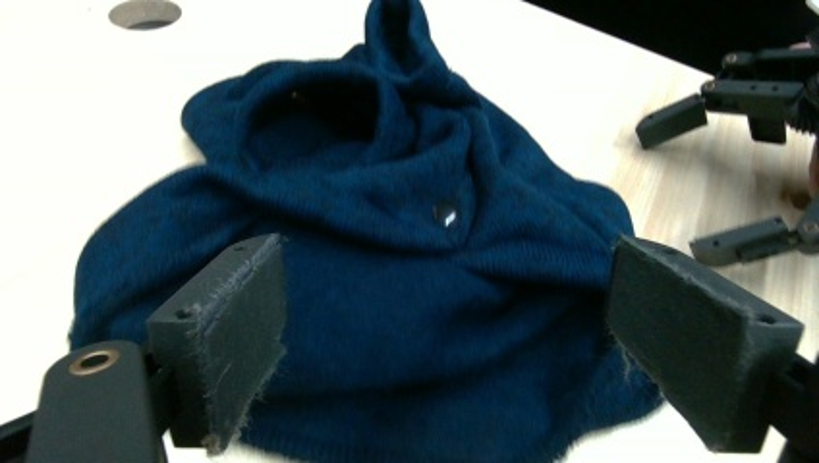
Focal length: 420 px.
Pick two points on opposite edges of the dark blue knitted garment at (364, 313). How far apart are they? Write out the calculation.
Actual size ≈ 18.8 cm
Opposite edges: (242, 438), (534, 141)
Size in pixels = sqrt((534 - 242)^2 + (438 - 141)^2) = 417 px
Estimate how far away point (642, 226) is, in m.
0.25
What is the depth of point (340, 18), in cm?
34.5
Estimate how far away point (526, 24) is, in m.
0.38
